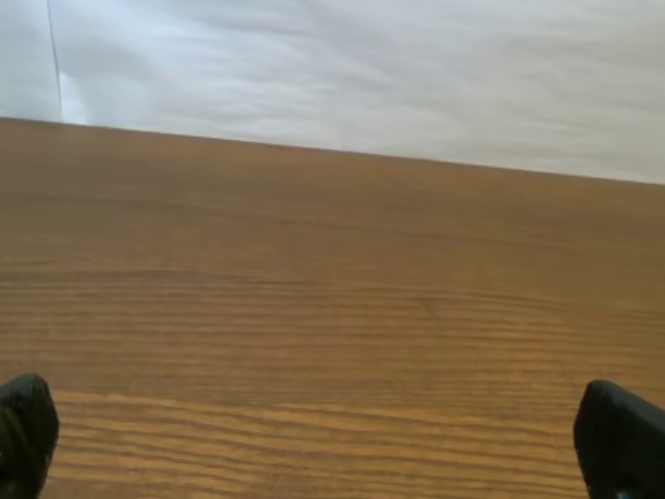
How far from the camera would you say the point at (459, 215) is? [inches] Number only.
21.8
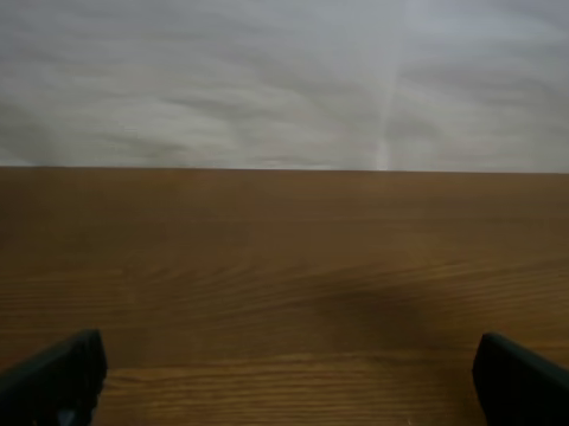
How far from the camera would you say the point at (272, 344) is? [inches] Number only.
12.8
